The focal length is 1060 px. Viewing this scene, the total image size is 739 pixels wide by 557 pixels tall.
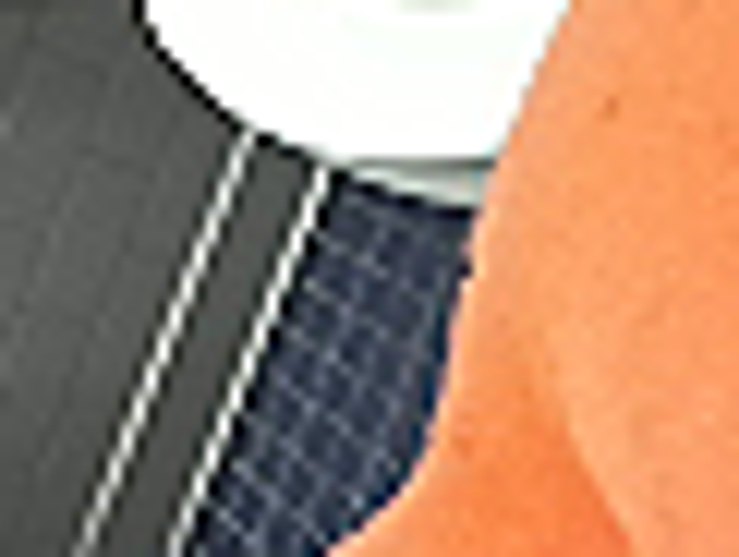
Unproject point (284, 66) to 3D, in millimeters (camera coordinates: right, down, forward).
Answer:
(-43, -112, 572)

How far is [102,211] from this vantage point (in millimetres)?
1067

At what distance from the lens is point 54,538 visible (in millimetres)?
1160

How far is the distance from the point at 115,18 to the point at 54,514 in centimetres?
49.2

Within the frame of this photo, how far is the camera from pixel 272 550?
1135 millimetres

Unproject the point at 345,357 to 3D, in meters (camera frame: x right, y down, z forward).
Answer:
(-0.020, 0.078, 1.108)

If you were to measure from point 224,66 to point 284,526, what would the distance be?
0.642m

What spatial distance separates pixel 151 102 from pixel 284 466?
38.7 cm

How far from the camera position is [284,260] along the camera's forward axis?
1.189 metres

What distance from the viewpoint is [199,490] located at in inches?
48.43

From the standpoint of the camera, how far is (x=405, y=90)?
0.515 m

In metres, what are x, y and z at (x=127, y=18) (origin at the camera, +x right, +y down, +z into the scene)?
(-0.215, -0.239, 1.014)

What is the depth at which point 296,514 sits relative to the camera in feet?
3.679

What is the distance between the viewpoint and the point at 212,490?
3.980ft

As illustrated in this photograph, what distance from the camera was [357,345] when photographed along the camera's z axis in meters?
1.096

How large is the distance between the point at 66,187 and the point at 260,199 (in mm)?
194
